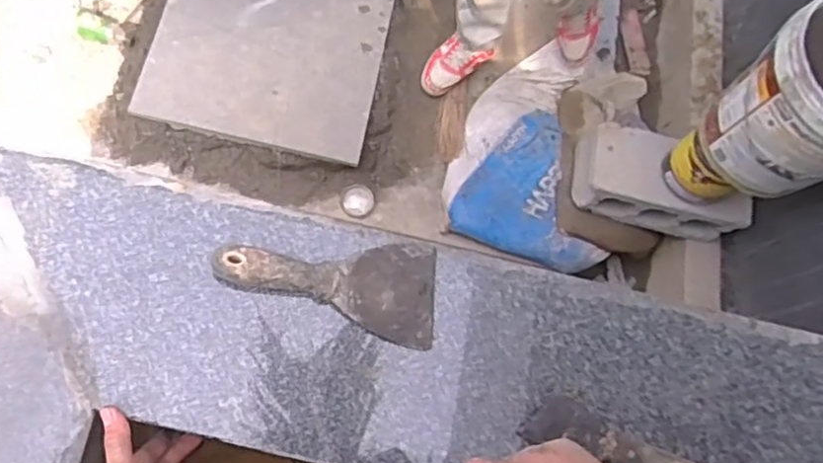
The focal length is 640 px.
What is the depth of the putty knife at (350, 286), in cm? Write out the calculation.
Edge pixels: (212, 272), (435, 281)
Actual size across the view: about 19.6 cm
Size in pixels = sqrt((435 - 212)^2 + (281 - 272)^2) = 223 px
Depth = focal length * actual size / size in pixels = 640 * 19.6 / 223 = 56.3 cm
